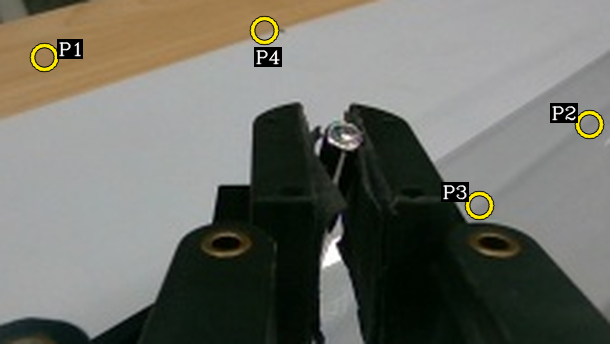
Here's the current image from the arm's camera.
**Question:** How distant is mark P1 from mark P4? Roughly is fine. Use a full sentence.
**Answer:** The distance of mark P4 from mark P1 is about 0.11 m.

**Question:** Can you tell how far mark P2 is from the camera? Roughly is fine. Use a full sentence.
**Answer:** From the viewpoint of this photo, mark P2 is 0.24 m away.

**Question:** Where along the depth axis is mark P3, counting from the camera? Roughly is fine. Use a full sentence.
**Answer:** The estimated depth of mark P3 from the camera is 0.20 m.

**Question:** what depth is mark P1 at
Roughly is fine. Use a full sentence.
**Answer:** From the viewpoint of this photo, mark P1 is 0.28 m away.

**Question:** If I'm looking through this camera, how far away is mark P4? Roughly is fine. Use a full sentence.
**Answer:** Mark P4 has a depth from the camera of 0.31 m.

